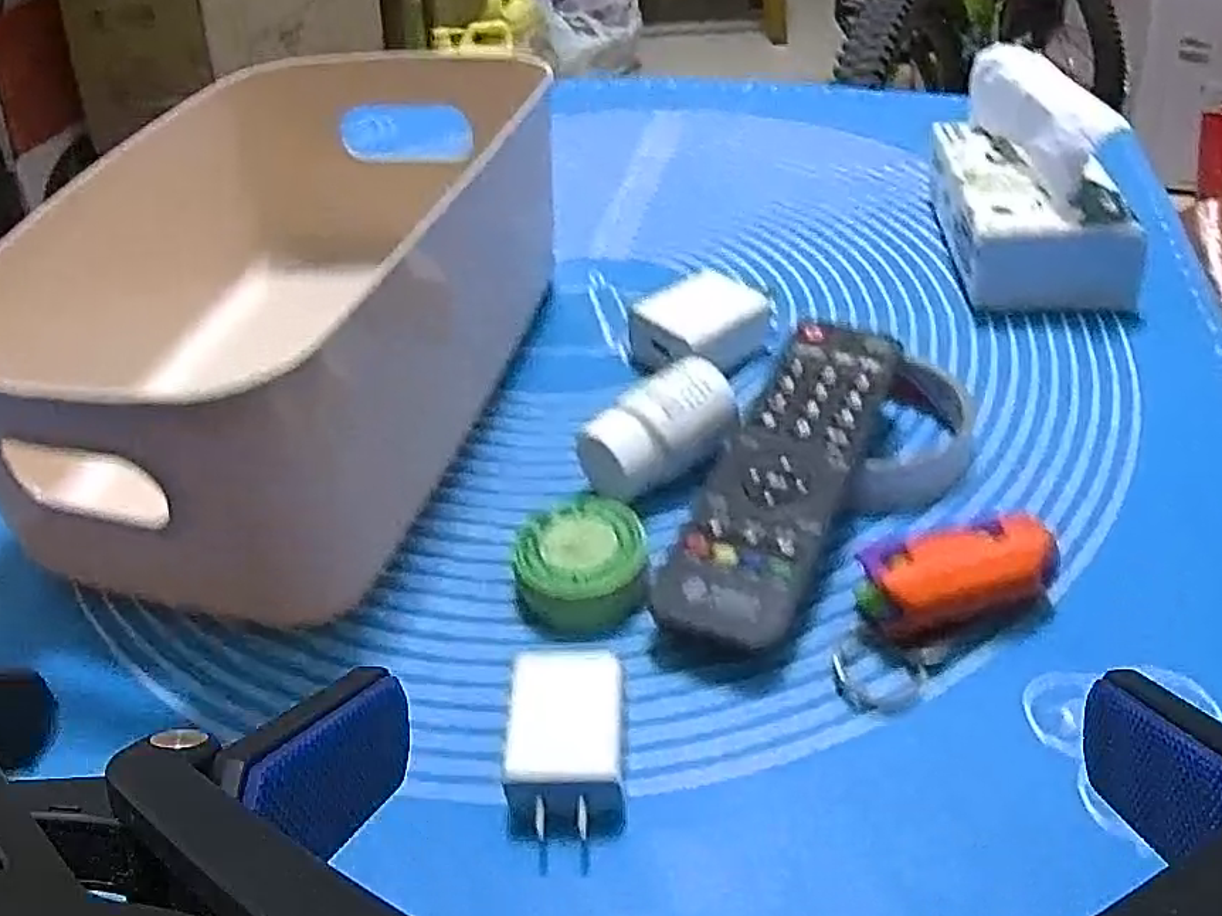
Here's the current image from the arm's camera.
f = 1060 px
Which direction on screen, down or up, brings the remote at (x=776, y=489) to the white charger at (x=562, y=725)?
Down
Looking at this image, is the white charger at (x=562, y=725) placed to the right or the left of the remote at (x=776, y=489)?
Left
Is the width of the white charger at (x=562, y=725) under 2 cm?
No
